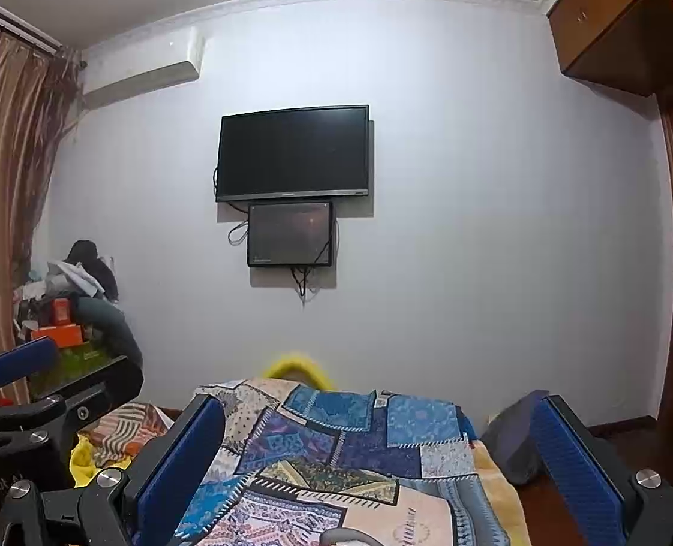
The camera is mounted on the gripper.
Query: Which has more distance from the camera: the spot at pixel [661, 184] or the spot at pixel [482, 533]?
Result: spot at pixel [661, 184]
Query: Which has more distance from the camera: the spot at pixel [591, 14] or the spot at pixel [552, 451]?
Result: spot at pixel [591, 14]
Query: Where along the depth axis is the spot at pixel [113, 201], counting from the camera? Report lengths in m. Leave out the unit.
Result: 1.83
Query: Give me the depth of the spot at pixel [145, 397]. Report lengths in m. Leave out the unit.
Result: 1.82
